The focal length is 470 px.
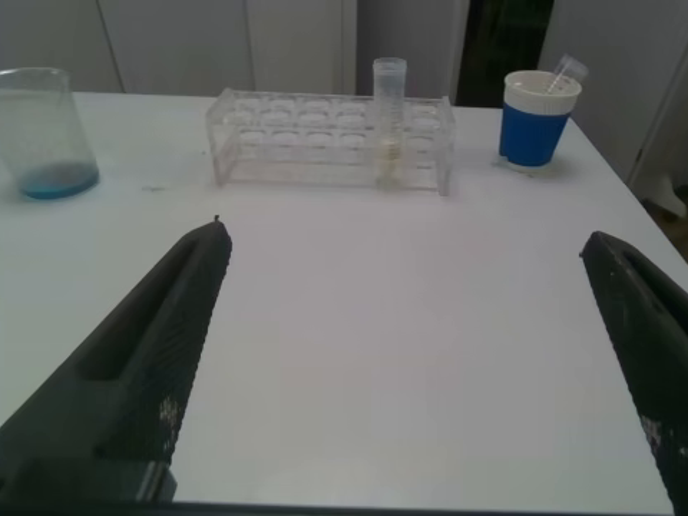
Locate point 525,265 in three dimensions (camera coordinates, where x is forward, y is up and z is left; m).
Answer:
(0.384, -0.007, -0.153)

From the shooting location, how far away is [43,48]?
1.323 meters

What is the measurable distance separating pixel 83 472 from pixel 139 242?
0.381 m

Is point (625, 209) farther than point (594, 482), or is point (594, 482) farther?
point (625, 209)

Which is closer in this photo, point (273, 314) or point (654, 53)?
point (273, 314)

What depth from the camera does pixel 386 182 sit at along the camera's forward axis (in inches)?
18.75

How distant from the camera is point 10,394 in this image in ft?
0.964

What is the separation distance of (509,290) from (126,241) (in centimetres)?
32.7

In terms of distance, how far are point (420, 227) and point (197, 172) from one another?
0.821 feet

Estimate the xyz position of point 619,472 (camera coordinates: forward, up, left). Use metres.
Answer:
(0.248, -0.120, -0.154)

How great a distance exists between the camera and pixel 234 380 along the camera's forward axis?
0.986ft

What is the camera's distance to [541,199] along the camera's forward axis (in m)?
0.464

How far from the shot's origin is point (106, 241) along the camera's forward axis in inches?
16.34

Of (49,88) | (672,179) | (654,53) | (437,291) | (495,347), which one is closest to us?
(495,347)

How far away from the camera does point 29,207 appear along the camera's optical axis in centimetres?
45.8

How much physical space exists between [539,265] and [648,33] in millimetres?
1347

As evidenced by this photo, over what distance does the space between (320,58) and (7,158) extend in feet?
2.656

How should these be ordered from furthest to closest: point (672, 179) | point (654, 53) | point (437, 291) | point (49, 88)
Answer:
point (672, 179) → point (654, 53) → point (49, 88) → point (437, 291)

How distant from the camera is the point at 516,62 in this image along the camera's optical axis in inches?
101.37

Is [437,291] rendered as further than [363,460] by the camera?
Yes

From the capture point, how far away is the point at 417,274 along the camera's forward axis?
1.238ft

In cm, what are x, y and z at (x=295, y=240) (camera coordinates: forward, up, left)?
(41.3, 1.6, 4.2)

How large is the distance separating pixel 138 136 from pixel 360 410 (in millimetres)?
462
